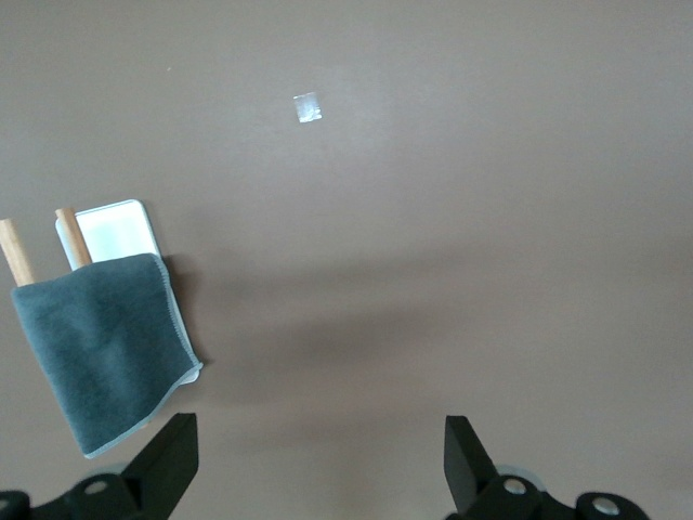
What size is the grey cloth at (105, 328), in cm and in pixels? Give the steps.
Actual size ~ 17.7 cm
Edge pixels: (83, 268), (141, 424)
Size in the image = sqrt((141 - 83)**2 + (424 - 268)**2) = 166 px
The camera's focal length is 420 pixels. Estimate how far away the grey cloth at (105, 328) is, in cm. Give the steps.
Depth = focal length * actual size / size in the image = 420 * 17.7 / 166 = 44.8 cm
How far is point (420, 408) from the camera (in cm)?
57.1
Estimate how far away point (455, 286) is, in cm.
53.7
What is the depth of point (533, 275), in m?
0.536
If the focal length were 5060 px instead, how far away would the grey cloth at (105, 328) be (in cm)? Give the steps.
Depth = focal length * actual size / size in the image = 5060 * 17.7 / 166 = 539.5 cm
